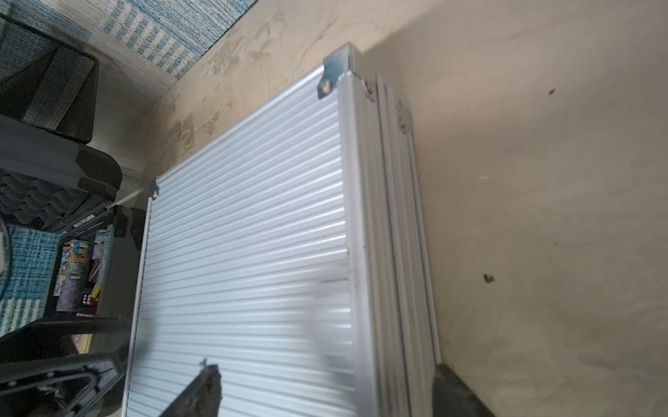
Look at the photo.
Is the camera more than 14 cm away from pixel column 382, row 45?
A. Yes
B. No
A
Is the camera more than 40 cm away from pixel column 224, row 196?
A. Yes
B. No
B
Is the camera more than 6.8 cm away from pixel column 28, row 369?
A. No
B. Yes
B
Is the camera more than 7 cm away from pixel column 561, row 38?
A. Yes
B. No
A
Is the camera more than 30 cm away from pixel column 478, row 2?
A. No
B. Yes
A
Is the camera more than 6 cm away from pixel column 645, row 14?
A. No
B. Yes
B
